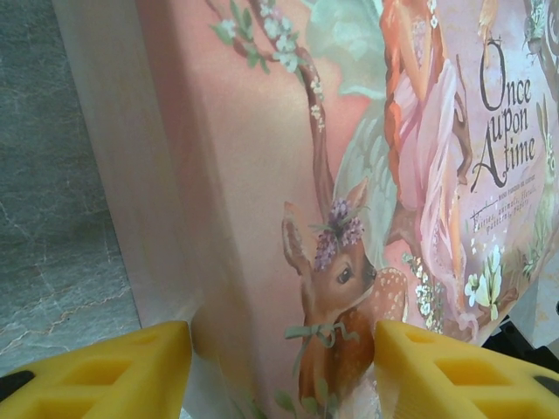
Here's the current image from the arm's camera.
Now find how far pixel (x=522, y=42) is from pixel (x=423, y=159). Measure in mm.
99 millimeters
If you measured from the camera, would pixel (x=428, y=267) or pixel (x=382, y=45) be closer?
pixel (x=382, y=45)
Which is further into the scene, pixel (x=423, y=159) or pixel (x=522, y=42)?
pixel (x=522, y=42)
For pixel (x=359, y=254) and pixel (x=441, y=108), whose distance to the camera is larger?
pixel (x=441, y=108)
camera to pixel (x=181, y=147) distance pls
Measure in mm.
66 millimeters
